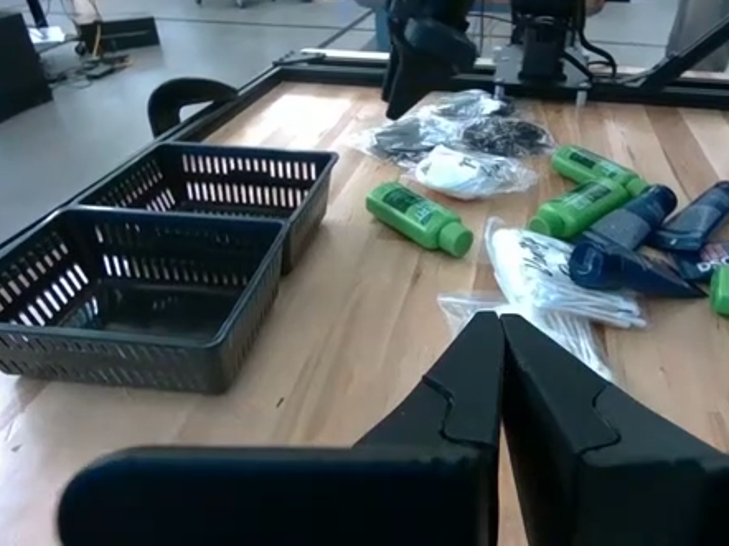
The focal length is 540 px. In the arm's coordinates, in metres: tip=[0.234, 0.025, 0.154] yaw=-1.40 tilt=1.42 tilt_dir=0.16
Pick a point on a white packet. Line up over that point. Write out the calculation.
White packet: pixel (530, 254)
Going straight down, the gripper lands: below the image
Error right in the image ~ 0.046 m
Error up in the image ~ 0.222 m
Image right, in the arm's axes = (cos(yaw), sin(yaw)) = (cos(-1.40), sin(-1.40)) = (0.170, -0.985)
Image up, in the arm's axes = (-sin(yaw), cos(yaw)) = (0.985, 0.170)
Move = error right * image right + error up * image up = 0.046 * (0.170, -0.985) + 0.222 * (0.985, 0.170) = (0.226, -0.008) m
Goal = tip + move = (0.234, 0.025) + (0.226, -0.008) = (0.460, 0.017) m
Distance to move = sqrt(0.226**2 + (-0.008)**2) = 0.226 m
Lined up before moving (within 0.02 m)? 0.226 >= 0.02, so no
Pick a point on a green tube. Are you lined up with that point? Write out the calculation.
Green tube: pixel (427, 223)
Going straight down, the gripper lands: below the image
Error right in the image ~ -0.023 m
Error up in the image ~ 0.284 m
Image right, in the arm's axes = (cos(yaw), sin(yaw)) = (cos(-1.40), sin(-1.40)) = (0.170, -0.985)
Image up, in the arm's axes = (-sin(yaw), cos(yaw)) = (0.985, 0.170)
Move = error right * image right + error up * image up = -0.023 * (0.170, -0.985) + 0.284 * (0.985, 0.170) = (0.276, 0.071) m
Goal = tip + move = (0.234, 0.025) + (0.276, 0.071) = (0.510, 0.096) m
Distance to move = sqrt(0.276**2 + 0.071**2) = 0.285 m
Lined up (within 0.02 m)? 0.285 >= 0.02, so no
